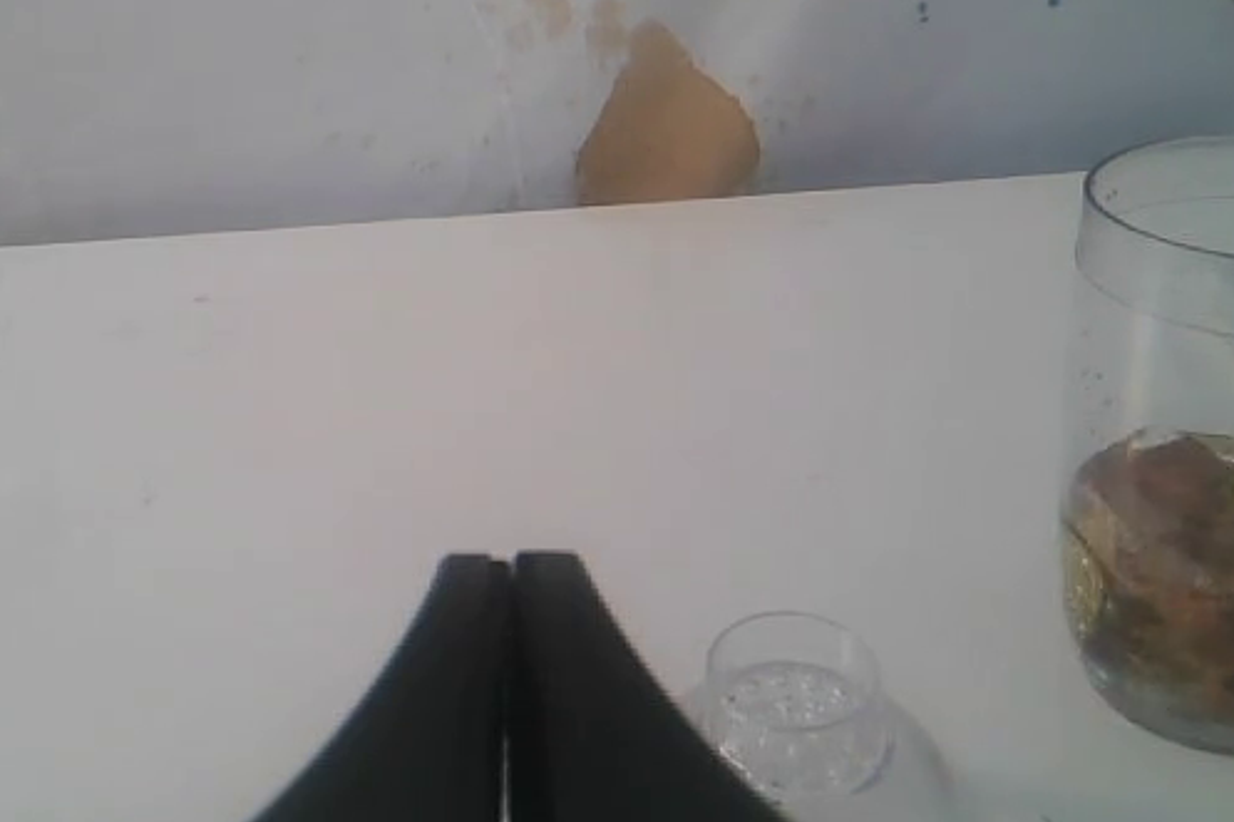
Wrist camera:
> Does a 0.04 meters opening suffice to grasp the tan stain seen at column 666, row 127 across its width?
No.
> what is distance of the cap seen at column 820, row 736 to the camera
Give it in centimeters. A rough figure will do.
29 centimeters.
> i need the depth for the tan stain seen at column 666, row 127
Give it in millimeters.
694 millimeters.
